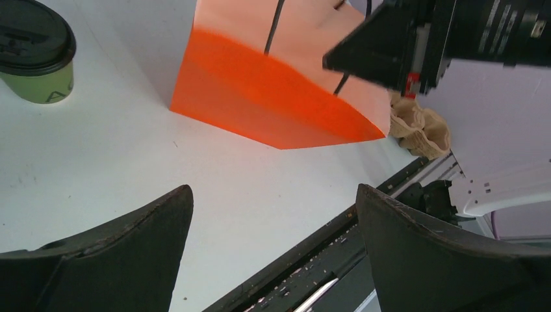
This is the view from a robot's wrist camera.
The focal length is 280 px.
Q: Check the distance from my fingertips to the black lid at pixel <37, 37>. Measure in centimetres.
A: Around 31.3cm
